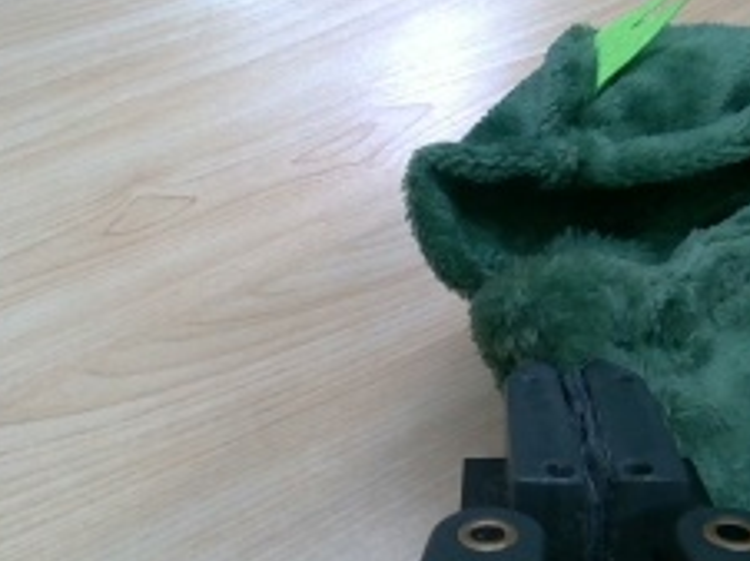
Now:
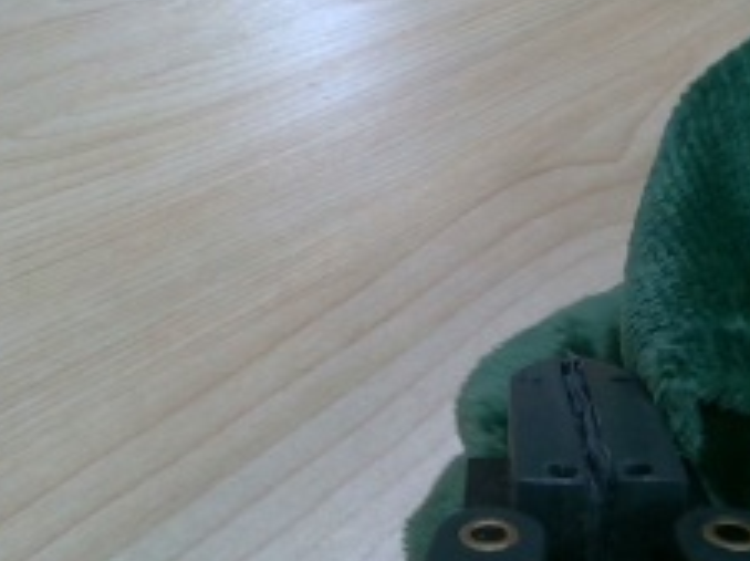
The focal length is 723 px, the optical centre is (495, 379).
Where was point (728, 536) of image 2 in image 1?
on the gripper
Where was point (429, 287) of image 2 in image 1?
hidden
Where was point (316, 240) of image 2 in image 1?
hidden
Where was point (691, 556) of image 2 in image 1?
on the gripper
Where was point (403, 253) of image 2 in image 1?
hidden
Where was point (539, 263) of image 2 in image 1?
hidden
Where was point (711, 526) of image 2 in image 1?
on the gripper
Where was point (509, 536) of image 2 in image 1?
on the gripper
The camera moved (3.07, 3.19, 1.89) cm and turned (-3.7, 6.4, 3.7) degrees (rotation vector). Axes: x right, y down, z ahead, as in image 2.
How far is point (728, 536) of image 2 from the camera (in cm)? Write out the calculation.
Same point in image 1: it moves with the camera, so can't triangulate
Depth ≈ 7.4 cm
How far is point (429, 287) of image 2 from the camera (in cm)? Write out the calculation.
Same point in image 1: hidden, so can't triangulate
Depth ≈ 19.5 cm
